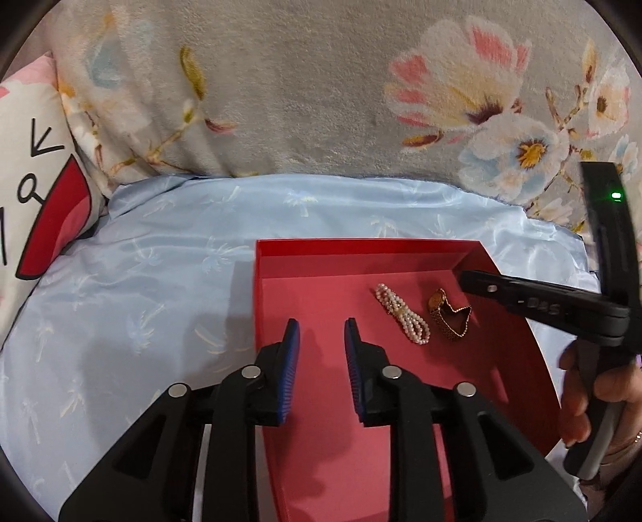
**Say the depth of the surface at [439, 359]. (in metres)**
Approximately 0.193 metres

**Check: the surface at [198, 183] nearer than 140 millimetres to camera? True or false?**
False

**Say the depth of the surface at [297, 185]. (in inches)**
Approximately 11.8 inches

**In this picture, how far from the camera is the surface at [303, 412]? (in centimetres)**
Approximately 15.3 centimetres

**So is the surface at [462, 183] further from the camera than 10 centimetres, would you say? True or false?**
True

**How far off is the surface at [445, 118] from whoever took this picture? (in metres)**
Approximately 0.244 metres

